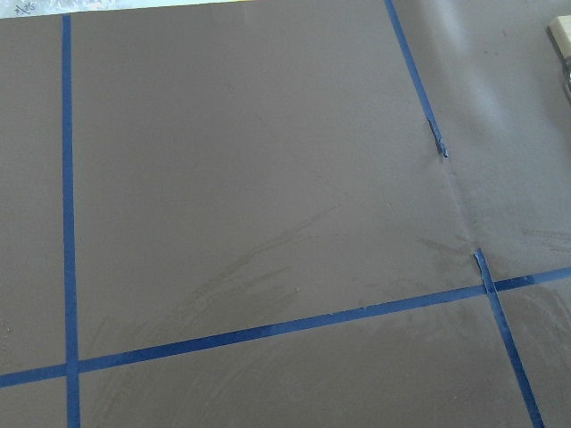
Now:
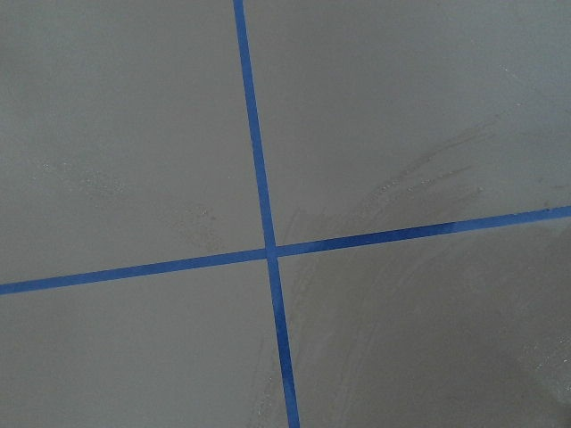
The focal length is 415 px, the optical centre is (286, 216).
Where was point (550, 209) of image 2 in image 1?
[365, 308]
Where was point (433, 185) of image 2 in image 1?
[250, 287]
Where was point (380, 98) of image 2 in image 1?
[201, 202]
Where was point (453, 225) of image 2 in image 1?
[271, 328]
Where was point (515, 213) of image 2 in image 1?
[331, 313]
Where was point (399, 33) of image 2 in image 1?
[221, 143]
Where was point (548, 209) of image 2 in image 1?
[362, 307]
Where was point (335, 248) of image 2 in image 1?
[145, 359]
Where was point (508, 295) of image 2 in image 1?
[327, 401]
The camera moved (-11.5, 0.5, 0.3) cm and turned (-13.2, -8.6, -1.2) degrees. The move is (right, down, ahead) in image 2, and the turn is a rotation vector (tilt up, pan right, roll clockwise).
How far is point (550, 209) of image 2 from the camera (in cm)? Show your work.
In image 1: (365, 308)
Lens distortion: small
With the camera's turn undone = (365, 308) rotated by (13.2, 8.6, 1.2) degrees = (428, 215)
Parallax in x = 428 - 550 = -122 px
Pixels from centre = 428 - 286 = 142 px
Depth = (focal length × move right - pixels from centre × move ahead) / parallax = (415 × (-11.5) - 142 × 0.3) / (-122) = (-4772.5 - 42.6) / (-122) = -4815.1 / (-122) = 39.5 cm
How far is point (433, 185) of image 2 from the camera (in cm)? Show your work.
In image 1: (250, 287)
Lens distortion: small
With the camera's turn undone = (250, 287) rotated by (13.2, 8.6, 1.2) degrees = (312, 190)
Parallax in x = 312 - 433 = -121 px
Pixels from centre = 312 - 286 = 26 px
Depth = (focal length × move right - pixels from centre × move ahead) / parallax = (415 × (-11.5) - 26 × 0.3) / (-121) = (-4772.5 - 7.8) / (-121) = -4780.3 / (-121) = 39.5 cm
